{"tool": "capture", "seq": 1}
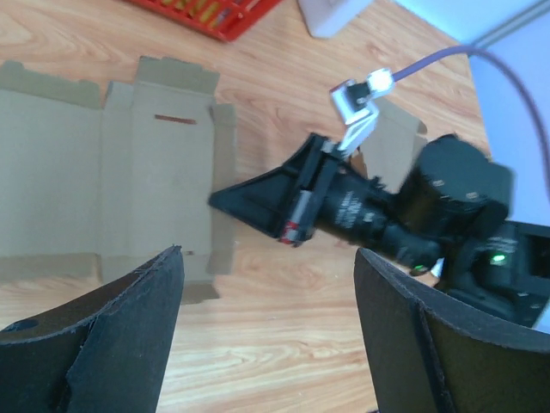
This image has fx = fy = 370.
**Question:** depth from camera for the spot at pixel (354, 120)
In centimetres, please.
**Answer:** 32.2

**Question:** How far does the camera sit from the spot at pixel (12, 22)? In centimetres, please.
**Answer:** 31.9

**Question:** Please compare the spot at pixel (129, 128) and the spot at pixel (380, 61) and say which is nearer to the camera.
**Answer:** spot at pixel (129, 128)

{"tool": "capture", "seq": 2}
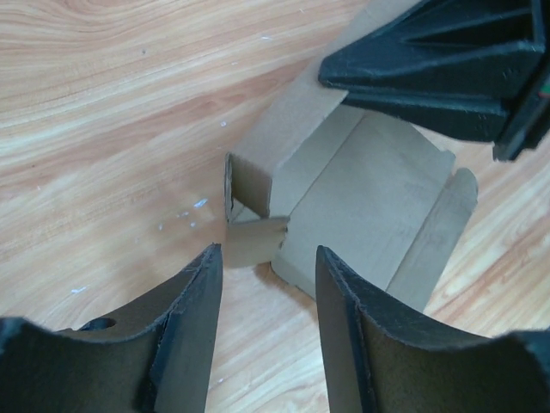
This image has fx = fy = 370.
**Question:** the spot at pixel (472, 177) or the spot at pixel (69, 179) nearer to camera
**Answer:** spot at pixel (69, 179)

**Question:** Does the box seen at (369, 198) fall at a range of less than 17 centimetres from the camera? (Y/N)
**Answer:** N.

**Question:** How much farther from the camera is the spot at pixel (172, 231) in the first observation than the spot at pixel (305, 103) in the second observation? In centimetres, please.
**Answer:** 19.8

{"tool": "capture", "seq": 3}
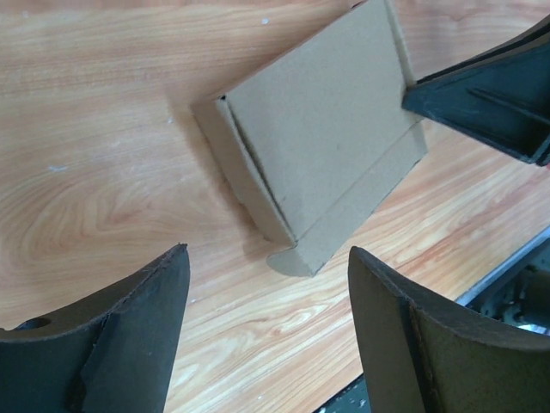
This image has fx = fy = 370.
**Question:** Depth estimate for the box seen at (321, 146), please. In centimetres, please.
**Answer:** 19.1

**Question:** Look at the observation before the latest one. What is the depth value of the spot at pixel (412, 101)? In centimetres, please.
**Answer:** 15.7

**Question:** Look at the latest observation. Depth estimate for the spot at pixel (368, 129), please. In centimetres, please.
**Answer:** 21.3

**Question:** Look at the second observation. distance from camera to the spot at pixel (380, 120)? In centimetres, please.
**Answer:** 27.9

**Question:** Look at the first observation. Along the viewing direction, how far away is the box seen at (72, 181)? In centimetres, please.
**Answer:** 31.5

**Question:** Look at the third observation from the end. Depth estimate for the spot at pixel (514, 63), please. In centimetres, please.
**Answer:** 85.6

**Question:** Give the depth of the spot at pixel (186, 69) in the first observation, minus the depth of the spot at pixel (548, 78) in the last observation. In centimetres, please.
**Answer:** 20.7

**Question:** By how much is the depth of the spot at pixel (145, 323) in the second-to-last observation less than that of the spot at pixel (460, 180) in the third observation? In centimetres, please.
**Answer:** 25.9

